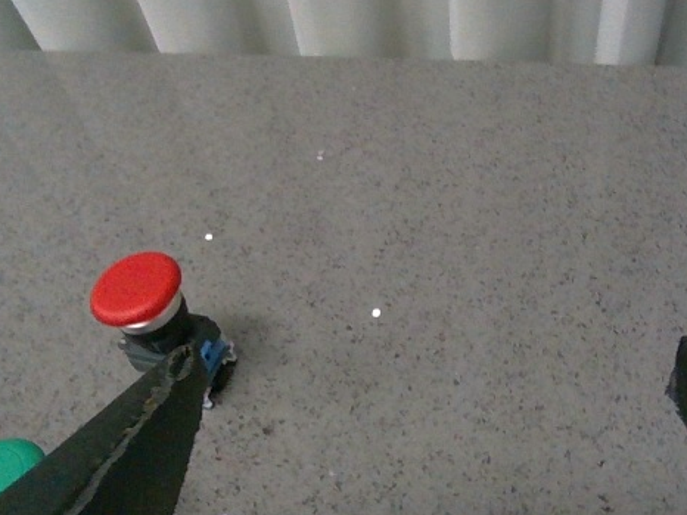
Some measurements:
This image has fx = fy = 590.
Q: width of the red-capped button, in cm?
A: 3.7 cm
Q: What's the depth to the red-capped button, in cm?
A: 24.4 cm
